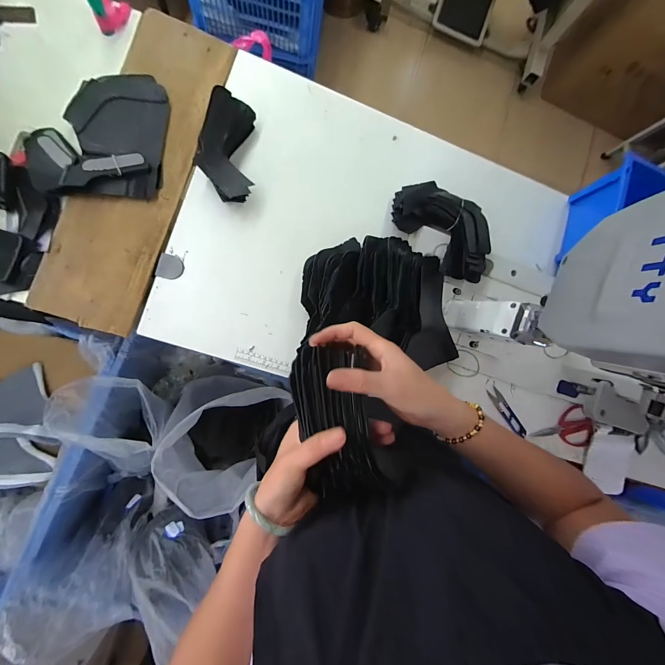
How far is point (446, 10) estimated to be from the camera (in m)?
1.66

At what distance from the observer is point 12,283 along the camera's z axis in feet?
1.62

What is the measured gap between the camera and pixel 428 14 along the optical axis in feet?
5.59

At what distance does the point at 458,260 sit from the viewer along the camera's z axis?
55.2cm

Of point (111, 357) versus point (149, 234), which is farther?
point (111, 357)

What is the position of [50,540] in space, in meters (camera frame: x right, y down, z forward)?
(-0.623, 0.460, 0.664)

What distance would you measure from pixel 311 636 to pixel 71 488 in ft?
2.57

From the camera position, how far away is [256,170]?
0.55 m

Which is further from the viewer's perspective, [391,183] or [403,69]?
[403,69]

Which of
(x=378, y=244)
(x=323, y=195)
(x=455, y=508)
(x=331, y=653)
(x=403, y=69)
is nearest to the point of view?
(x=331, y=653)

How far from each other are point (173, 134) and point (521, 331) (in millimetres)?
656

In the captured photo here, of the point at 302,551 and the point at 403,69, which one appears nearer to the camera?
the point at 302,551

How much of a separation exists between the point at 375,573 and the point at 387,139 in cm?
67.4

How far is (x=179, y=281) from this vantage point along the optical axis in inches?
21.01

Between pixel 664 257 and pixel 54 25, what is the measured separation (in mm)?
933

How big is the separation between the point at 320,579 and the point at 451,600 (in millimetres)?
84

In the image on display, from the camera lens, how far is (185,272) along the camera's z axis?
0.54m

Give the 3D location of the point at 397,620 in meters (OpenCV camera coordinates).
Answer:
(0.037, 0.166, 0.173)

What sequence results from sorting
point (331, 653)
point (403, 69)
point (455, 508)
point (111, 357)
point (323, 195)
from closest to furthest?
point (331, 653)
point (455, 508)
point (323, 195)
point (111, 357)
point (403, 69)

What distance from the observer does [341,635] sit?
0.17 meters

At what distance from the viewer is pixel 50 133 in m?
0.51

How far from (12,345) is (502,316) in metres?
1.15

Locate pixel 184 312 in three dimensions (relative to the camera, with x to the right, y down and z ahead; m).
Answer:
(-0.265, -0.036, 0.537)
